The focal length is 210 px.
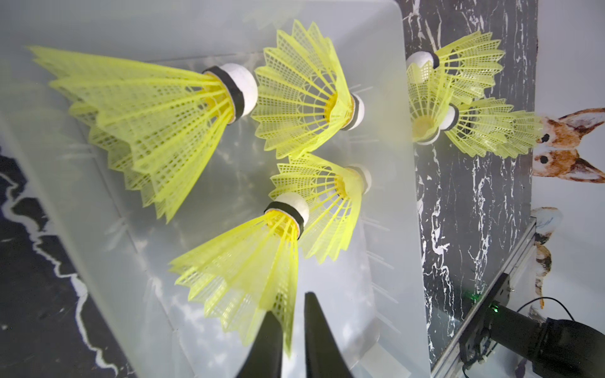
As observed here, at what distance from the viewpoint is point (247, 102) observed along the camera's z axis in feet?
0.368

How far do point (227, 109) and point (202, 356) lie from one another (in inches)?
5.81

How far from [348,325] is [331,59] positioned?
0.221 m

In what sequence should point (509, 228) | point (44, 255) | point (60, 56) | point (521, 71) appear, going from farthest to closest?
point (509, 228)
point (521, 71)
point (44, 255)
point (60, 56)

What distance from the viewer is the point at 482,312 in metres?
0.392

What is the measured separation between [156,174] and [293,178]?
0.091 meters

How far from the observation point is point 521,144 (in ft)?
0.938

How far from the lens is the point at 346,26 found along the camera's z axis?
0.395 ft

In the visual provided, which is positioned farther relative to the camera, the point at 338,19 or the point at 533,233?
the point at 533,233

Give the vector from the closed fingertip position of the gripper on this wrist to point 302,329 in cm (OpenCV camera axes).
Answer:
(0.5, 6.6, 8.5)

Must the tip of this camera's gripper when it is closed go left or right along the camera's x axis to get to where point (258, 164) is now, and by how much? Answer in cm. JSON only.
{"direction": "left", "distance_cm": 2.6}

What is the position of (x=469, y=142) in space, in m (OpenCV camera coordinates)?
(0.197, -0.045, 0.239)

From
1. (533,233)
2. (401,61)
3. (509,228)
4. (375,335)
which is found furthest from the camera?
(533,233)

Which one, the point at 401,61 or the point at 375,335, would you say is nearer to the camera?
the point at 401,61

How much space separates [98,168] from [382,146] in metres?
0.169

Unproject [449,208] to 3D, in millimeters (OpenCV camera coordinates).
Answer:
(214, 31, 295)

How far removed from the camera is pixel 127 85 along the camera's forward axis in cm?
6.8

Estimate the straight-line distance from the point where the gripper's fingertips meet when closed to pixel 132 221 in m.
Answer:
0.094

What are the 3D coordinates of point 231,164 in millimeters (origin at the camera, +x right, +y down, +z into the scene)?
(-42, -12, 136)

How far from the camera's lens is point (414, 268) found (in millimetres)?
169

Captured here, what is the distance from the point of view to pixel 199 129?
3.39 inches

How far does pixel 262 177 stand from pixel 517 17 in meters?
0.499

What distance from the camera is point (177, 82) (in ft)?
0.269

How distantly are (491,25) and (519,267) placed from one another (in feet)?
1.664

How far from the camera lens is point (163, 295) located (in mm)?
123

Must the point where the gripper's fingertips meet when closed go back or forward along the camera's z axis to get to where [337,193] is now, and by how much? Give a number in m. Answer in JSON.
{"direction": "forward", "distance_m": 0.058}
